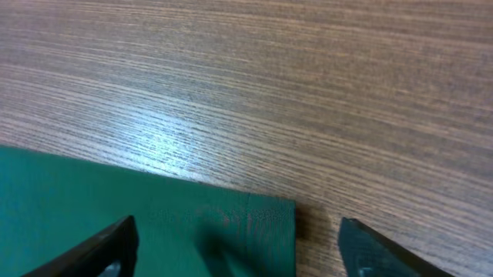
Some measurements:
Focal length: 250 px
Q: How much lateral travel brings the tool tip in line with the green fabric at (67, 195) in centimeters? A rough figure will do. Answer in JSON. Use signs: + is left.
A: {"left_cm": 12}
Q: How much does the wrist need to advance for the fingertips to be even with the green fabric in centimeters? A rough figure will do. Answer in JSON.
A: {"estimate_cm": 6}
